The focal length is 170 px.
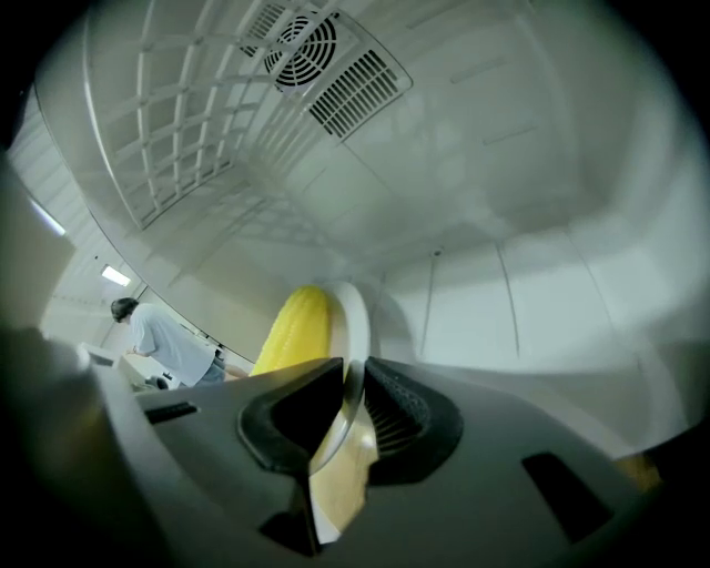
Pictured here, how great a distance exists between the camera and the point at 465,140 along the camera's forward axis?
0.107m

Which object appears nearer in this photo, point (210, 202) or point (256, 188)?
point (210, 202)

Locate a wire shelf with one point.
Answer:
[189, 122]

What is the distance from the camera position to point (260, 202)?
216 millimetres

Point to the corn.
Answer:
(291,328)

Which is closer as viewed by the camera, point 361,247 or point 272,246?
point 272,246

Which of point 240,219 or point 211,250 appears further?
point 240,219

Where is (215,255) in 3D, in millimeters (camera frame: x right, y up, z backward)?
(-168, 31, -167)

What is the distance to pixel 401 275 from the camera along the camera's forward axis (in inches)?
7.40

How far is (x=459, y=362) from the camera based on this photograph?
0.310 feet

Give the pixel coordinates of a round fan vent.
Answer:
[305,46]

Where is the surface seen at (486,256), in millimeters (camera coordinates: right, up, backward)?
(118, 22, -128)

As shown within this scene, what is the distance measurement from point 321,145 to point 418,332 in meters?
0.219

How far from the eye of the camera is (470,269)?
133 millimetres

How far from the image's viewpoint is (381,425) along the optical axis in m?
0.085

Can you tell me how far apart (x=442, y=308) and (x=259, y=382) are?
135mm

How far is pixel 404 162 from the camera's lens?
14.7cm

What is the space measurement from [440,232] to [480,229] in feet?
0.148

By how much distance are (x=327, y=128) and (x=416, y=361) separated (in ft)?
0.781

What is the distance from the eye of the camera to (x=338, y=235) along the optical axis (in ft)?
0.845
